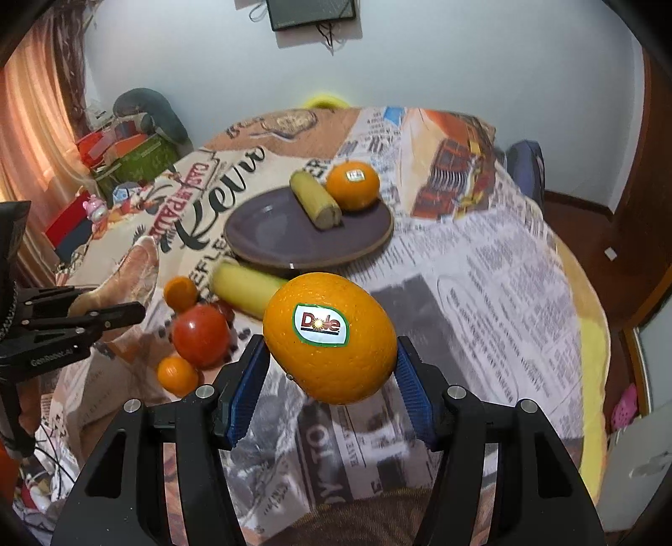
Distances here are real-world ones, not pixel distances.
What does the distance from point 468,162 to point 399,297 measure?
11.84 inches

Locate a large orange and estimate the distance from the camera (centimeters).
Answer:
[330, 336], 8.3 centimeters

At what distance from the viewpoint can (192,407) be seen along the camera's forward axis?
0.064m

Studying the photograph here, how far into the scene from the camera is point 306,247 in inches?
10.76

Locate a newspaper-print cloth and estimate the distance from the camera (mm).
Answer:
(483,273), 220 mm

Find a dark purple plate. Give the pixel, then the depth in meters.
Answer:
(273, 235), 0.290 meters

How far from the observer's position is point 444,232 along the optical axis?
0.264m

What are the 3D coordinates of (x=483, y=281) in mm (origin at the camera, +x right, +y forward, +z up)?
(147, 215, -3)

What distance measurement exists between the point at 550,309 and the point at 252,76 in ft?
4.853

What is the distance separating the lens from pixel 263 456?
14.0 cm

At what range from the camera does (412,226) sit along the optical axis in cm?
27.7

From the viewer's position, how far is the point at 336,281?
9.9 centimetres

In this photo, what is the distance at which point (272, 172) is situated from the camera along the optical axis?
418 mm

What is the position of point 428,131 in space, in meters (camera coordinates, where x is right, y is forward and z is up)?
(0.187, 0.405, 0.276)

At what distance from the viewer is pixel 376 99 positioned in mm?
1036

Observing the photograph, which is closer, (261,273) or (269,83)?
(261,273)

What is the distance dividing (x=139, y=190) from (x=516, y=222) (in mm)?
601

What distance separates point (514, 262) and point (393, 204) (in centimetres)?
16.3

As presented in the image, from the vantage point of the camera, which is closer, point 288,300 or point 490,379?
point 288,300

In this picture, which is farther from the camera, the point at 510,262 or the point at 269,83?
the point at 269,83
